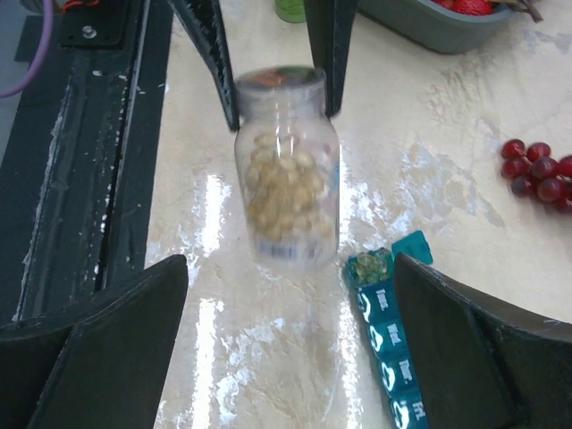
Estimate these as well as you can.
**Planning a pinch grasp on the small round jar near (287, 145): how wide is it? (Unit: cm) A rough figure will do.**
5cm

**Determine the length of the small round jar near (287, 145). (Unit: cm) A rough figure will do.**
9cm

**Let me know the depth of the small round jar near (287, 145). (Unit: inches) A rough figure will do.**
6in

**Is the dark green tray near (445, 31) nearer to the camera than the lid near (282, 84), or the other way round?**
The lid

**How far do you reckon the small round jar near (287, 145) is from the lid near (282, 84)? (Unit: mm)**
24mm

